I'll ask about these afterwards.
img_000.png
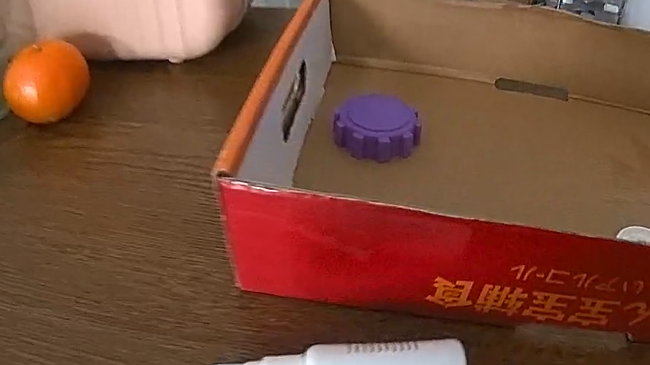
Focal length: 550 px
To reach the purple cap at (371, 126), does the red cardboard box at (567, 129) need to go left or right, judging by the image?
left

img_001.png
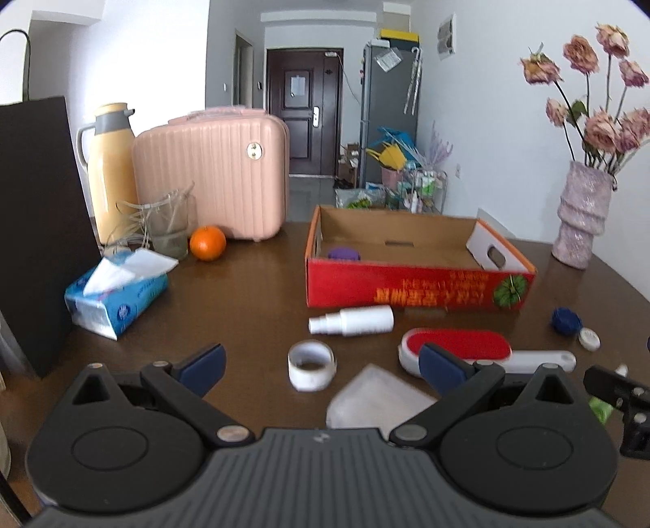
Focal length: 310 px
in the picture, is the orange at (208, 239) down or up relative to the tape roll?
up

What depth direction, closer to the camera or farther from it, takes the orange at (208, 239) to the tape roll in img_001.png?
closer

